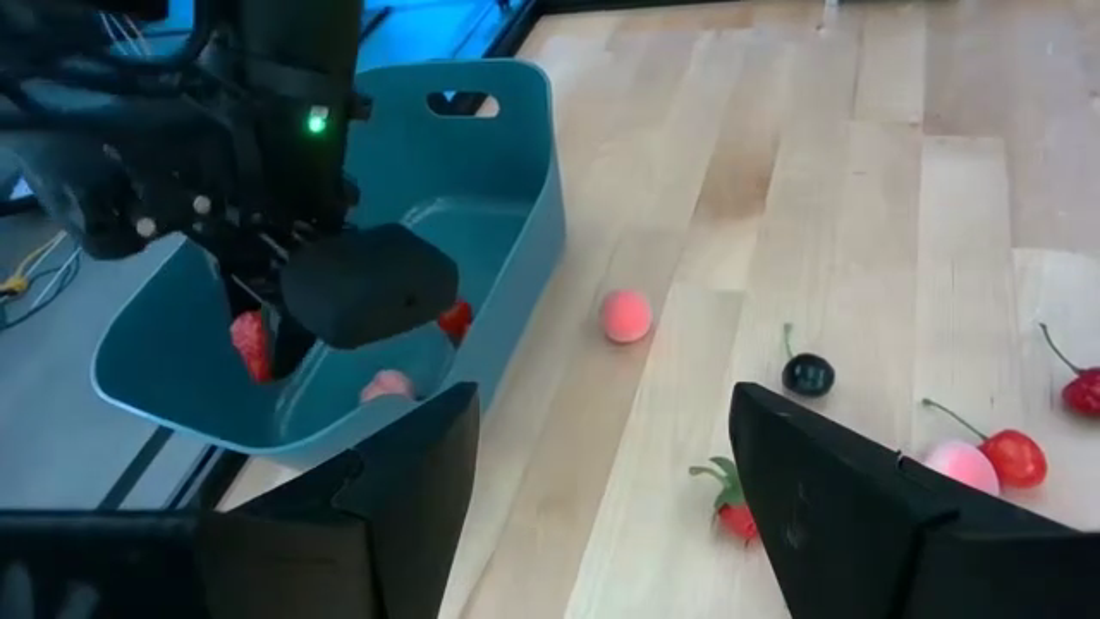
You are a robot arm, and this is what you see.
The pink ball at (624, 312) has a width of 1 inch.
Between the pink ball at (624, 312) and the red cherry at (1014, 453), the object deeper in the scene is the pink ball.
